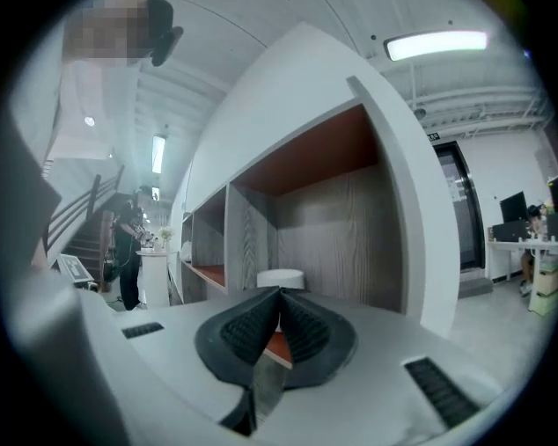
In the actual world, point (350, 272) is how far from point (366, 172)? Point (366, 172) lies at a distance from point (350, 272) of about 17.9 cm.
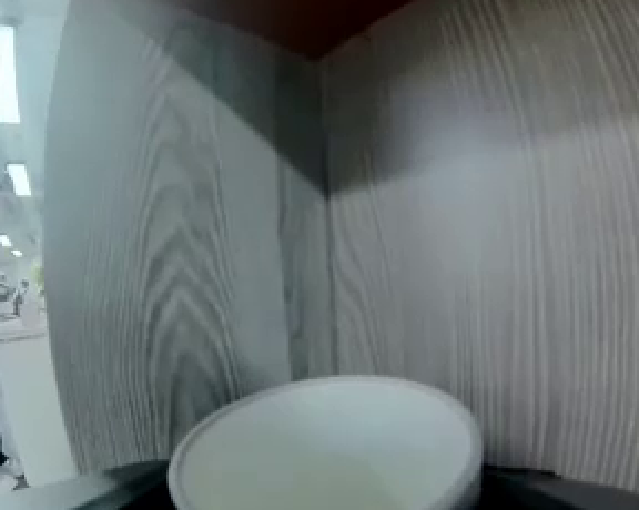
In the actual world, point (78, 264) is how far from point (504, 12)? Point (504, 12) lies at a distance from point (78, 264) of about 21.0 cm.
